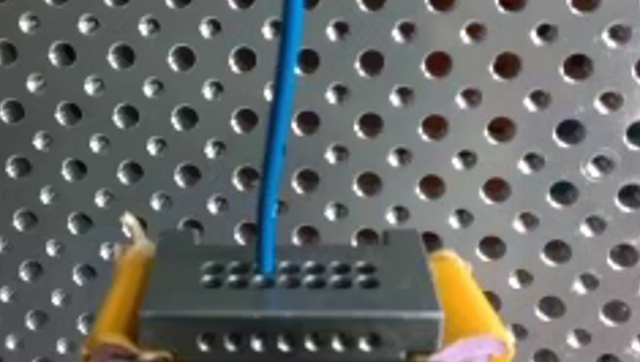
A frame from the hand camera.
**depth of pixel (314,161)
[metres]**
It's 0.27 metres away.

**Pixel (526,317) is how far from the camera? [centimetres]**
Roughly 28 centimetres.

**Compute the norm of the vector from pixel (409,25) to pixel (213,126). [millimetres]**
Just about 70 millimetres.

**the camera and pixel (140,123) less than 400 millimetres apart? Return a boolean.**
True

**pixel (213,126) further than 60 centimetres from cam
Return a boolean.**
False

